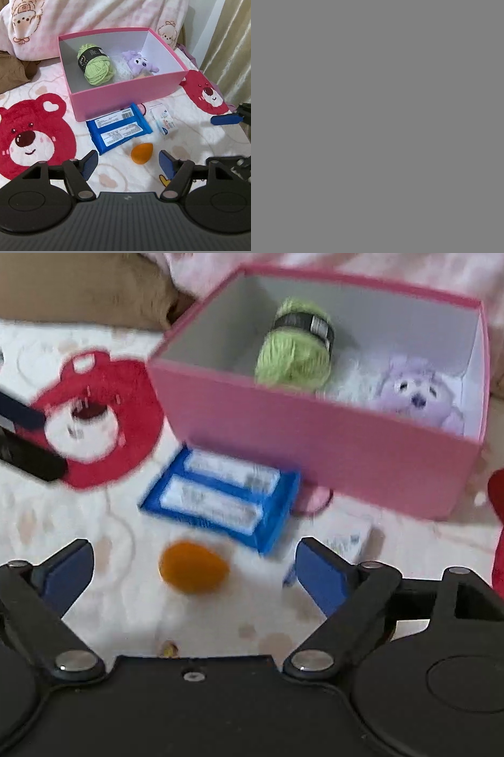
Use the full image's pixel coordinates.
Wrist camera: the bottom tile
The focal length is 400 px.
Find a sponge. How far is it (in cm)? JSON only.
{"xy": [194, 566], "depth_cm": 28.5}
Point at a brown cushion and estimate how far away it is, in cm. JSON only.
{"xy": [70, 256], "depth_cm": 59.2}
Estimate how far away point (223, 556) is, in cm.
31.5
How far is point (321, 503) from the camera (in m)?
0.329
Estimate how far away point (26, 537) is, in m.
0.362
